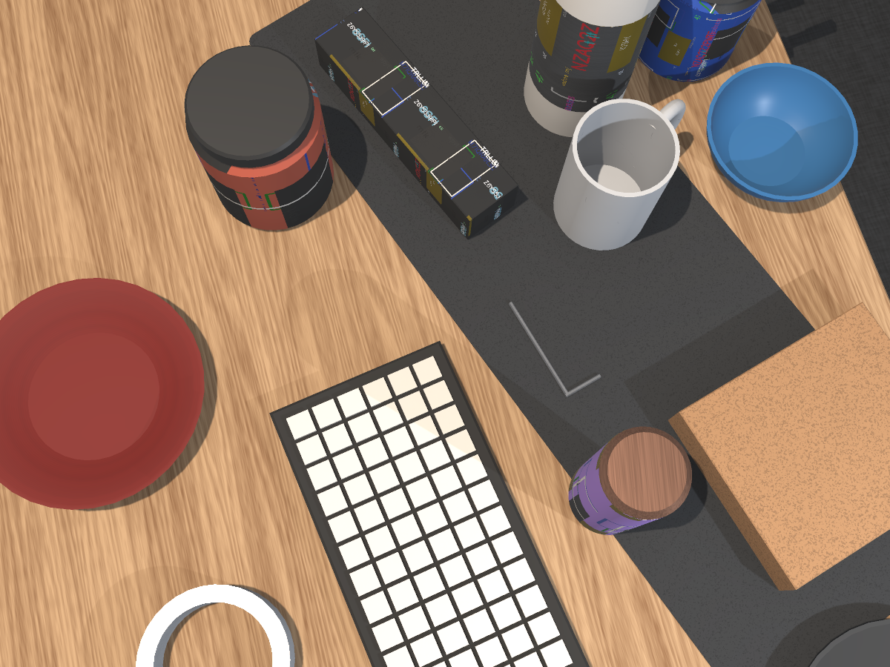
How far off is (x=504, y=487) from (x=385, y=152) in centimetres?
27.0

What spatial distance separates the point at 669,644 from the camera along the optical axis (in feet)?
2.160

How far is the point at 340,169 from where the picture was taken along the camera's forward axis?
746 mm

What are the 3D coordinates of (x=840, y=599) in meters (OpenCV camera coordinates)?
(0.269, 0.181, 0.667)

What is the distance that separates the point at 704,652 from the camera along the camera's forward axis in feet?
2.153

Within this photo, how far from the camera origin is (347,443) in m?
0.673

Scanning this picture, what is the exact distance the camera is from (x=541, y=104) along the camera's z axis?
0.732 meters

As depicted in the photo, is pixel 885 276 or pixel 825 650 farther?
pixel 885 276

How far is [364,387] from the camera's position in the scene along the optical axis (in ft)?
2.244

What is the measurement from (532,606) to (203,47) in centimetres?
49.2

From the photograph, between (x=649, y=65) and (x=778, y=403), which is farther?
(x=649, y=65)

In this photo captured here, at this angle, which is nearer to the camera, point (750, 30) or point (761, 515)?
point (761, 515)

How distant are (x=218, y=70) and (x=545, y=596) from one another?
15.99 inches

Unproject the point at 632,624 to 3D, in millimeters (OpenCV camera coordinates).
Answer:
(126, 196, 661)

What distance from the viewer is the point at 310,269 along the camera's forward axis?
0.724 meters

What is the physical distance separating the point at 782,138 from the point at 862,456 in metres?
0.253

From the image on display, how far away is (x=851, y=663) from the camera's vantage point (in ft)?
2.120
